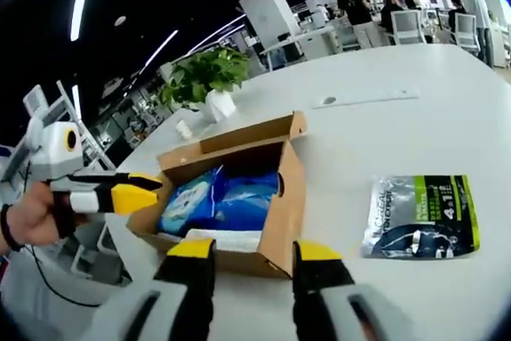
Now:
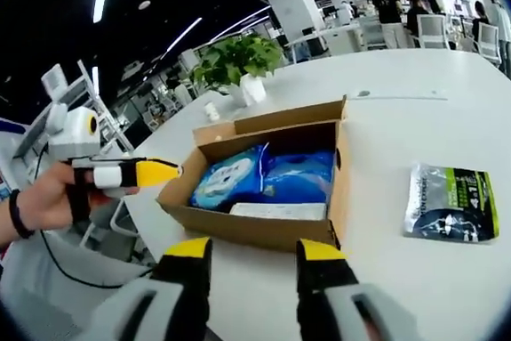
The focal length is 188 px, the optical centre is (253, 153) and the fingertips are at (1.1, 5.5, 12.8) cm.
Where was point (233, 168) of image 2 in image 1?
[192, 192]
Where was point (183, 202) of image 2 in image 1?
[151, 227]
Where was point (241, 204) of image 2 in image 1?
[194, 230]
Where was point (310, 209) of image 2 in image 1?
[252, 237]
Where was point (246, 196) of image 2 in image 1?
[200, 221]
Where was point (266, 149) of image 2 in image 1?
[219, 172]
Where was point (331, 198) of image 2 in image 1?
[265, 228]
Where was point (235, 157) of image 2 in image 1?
[195, 180]
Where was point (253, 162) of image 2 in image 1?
[208, 186]
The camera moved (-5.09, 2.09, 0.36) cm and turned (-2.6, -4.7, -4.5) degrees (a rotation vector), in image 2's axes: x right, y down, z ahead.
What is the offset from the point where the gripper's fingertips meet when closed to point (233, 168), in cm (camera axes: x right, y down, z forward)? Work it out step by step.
In image 1: (192, 192)
Lens distortion: too large to triangulate
Depth by eye ≈ 32.2 cm
Right of the camera ≈ -3.5 cm
Down from the camera ≈ 2.7 cm
Offset = (right, down, depth) - fingertips = (-3.5, 2.7, 32.2) - (1.1, 5.5, 12.8) = (-4.6, -2.8, 19.4) cm
Between the fingers? no
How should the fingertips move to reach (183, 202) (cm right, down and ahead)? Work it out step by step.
In image 1: (151, 227)
Lens distortion: too large to triangulate
Depth by eye ≈ 33.9 cm
Right of the camera ≈ -13.6 cm
Down from the camera ≈ 9.6 cm
Offset = (right, down, depth) - fingertips = (-13.6, 9.6, 33.9) - (1.1, 5.5, 12.8) = (-14.7, 4.1, 21.1) cm
Between the fingers? no
